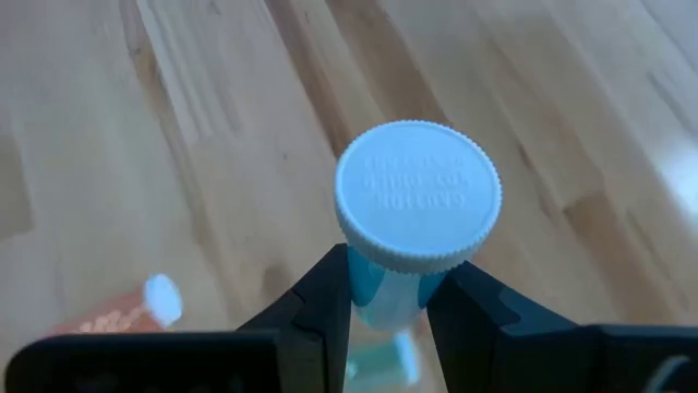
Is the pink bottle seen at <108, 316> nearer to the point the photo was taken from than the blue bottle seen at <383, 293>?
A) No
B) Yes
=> A) No
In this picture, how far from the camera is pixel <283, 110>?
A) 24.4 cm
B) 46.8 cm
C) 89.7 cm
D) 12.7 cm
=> A) 24.4 cm
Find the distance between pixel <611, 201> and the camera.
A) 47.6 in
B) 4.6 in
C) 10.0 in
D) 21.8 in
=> C) 10.0 in
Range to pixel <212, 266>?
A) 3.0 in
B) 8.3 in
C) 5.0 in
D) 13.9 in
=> B) 8.3 in
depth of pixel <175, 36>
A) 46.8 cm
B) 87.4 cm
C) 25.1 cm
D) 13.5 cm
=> C) 25.1 cm
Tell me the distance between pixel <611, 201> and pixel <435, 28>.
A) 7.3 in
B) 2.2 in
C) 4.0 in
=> A) 7.3 in
